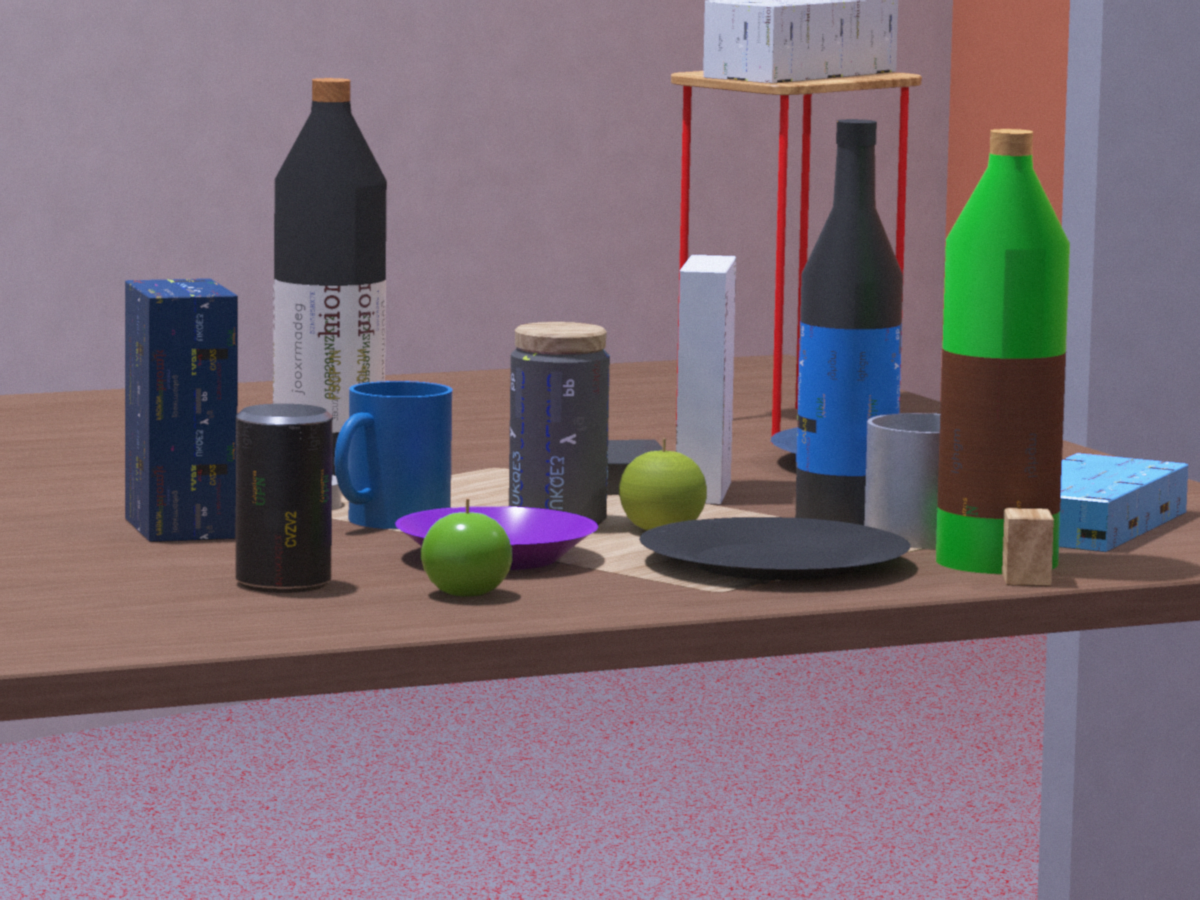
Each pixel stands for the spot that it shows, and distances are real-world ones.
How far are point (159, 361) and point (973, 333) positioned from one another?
0.58m

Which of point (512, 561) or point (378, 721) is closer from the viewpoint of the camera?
point (512, 561)

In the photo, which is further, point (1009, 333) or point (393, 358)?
point (393, 358)

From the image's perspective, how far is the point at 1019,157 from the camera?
10.029ft

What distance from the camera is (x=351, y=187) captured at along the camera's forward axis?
335.2 cm

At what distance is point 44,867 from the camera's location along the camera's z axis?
5760 millimetres

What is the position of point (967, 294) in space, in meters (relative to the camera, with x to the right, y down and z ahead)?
(0.259, -0.110, 3.056)

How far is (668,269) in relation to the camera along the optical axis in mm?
7174

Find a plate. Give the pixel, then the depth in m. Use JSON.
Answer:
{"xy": [774, 546], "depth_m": 3.141}

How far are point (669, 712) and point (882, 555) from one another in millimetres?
3654

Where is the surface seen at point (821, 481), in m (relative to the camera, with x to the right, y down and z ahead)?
(0.165, 0.024, 3.236)

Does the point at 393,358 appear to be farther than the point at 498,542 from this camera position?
Yes

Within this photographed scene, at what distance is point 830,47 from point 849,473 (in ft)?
1.71

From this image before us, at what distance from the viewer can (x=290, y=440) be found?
9.671 feet

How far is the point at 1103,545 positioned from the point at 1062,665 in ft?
6.04

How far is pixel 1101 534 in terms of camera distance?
3.16 m

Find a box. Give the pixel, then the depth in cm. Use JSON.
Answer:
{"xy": [707, 368], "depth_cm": 330.5}

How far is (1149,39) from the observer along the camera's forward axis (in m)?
4.86

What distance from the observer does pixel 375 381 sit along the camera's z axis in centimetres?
339.5
